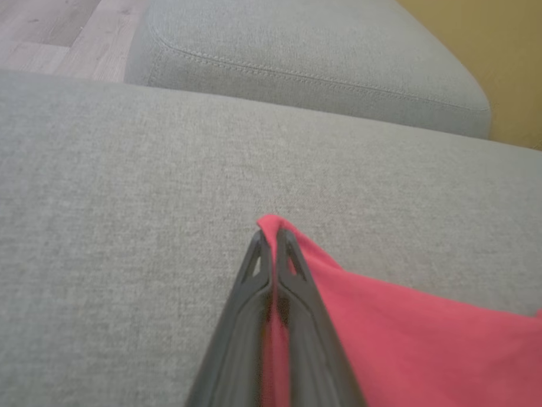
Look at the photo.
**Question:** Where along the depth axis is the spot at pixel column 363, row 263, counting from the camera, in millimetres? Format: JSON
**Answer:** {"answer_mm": 129}

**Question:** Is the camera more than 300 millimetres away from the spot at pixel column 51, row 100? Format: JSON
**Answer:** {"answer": false}

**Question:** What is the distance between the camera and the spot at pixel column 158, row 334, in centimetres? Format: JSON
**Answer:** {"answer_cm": 9.2}

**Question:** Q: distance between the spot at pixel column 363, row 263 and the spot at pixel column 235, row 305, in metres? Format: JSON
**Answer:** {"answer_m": 0.077}

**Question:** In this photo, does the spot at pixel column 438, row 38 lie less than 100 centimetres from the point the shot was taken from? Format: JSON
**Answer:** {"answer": true}

